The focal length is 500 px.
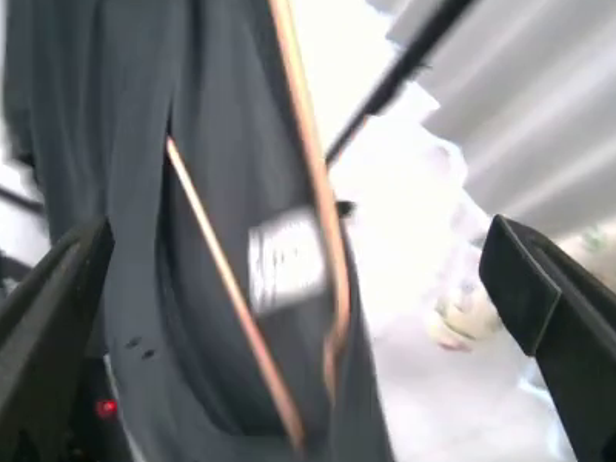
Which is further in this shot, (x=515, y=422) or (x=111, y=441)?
(x=515, y=422)

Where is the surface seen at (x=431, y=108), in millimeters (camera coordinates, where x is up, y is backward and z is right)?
(395, -1655, 396)

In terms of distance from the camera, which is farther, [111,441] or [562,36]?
[562,36]

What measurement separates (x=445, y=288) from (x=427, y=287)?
0.057 m

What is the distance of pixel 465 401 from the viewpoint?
127.2 cm

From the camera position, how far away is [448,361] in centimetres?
129.7

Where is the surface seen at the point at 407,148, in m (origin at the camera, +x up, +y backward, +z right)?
(0.252, -1.566, 0.301)

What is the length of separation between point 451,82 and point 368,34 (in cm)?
33.6

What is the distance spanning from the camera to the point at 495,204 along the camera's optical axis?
1.509 metres

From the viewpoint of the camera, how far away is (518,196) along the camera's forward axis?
144.2 centimetres

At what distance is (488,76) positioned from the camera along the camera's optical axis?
1450 mm

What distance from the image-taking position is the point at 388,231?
1.405m

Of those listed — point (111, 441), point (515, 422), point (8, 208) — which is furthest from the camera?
point (515, 422)

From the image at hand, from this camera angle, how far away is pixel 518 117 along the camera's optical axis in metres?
1.424

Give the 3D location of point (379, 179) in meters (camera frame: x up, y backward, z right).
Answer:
(0.149, -1.475, 0.204)

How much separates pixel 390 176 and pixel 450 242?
0.258 meters

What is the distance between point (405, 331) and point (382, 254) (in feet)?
0.699

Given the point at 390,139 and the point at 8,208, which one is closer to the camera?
the point at 8,208

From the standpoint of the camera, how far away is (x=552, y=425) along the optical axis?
1.332m

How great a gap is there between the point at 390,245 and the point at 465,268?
0.786ft

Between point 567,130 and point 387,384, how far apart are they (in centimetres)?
77.5

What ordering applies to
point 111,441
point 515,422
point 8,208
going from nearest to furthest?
point 111,441 → point 8,208 → point 515,422

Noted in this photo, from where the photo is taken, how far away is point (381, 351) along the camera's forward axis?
48.59 inches
